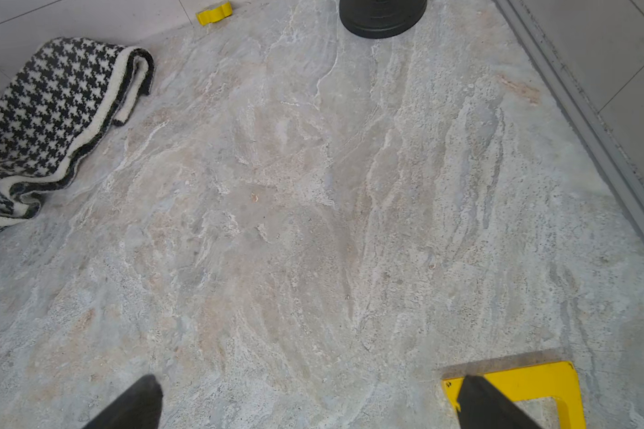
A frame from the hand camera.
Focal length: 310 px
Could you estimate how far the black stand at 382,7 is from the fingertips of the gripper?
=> Looks like 18 inches.
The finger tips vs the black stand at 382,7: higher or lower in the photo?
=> In the photo, the finger tips appear lower than the black stand at 382,7.
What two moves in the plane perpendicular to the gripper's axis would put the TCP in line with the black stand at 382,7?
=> Shift 4 inches right and 5 inches up.
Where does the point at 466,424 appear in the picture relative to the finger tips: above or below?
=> In the picture, the point at 466,424 is below the finger tips.
